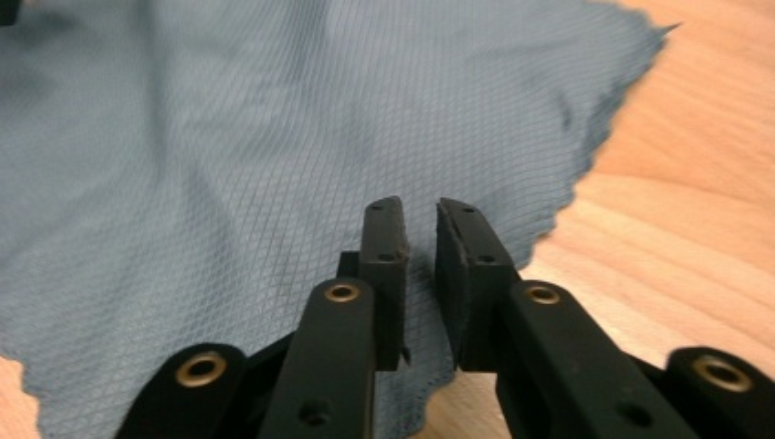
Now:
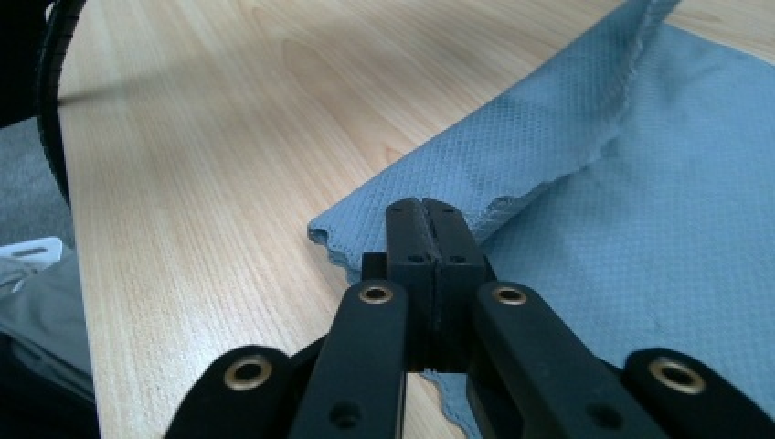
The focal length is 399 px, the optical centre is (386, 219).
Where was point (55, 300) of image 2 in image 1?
out of view
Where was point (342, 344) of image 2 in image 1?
on the gripper
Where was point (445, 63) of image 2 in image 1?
out of view
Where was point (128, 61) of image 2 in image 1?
out of view
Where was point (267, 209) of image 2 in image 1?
out of view
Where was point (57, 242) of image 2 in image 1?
out of view
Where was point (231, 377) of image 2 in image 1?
on the gripper
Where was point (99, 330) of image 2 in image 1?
out of view
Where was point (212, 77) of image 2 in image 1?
out of view
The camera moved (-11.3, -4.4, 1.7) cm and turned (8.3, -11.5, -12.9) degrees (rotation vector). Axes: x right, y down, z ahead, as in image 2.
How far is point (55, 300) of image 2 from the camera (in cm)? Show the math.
In image 1: out of view, so can't triangulate
Depth ≈ 21.6 cm
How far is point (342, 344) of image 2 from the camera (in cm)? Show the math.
In image 1: it moves with the camera, so can't triangulate
Depth ≈ 5.6 cm
